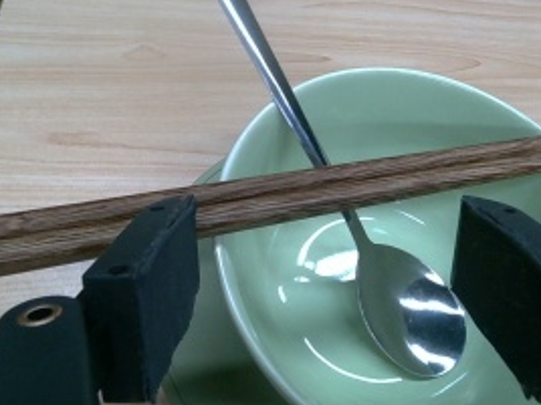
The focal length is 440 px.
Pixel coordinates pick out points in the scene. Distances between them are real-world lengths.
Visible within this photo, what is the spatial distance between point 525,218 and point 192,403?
0.392 ft

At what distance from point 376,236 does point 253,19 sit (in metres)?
0.100

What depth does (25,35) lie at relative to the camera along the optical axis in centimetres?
23.3

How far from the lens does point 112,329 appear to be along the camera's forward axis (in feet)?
0.223

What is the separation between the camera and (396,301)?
0.144 m

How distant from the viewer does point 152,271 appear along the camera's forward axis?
0.235 feet

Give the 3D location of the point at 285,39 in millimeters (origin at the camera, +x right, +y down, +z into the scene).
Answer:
(9, -96, 257)

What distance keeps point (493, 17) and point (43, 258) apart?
0.319 meters

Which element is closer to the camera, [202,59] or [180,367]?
[180,367]

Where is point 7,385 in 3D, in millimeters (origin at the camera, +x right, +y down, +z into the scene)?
(-32, 22, 53)

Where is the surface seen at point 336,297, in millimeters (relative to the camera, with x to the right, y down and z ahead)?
(25, 36, 167)

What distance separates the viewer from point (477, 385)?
0.145 metres

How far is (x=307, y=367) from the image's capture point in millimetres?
150

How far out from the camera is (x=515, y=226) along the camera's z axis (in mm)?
82

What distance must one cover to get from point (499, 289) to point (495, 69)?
0.232 meters

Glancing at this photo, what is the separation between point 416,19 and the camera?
0.283 meters

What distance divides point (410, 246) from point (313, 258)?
42 millimetres

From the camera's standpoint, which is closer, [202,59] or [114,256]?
[114,256]

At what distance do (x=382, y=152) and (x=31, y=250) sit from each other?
0.126 m

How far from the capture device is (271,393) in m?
0.154

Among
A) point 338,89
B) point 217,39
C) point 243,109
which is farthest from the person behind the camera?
point 217,39

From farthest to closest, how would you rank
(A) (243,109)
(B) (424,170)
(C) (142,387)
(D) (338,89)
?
(A) (243,109) → (D) (338,89) → (B) (424,170) → (C) (142,387)
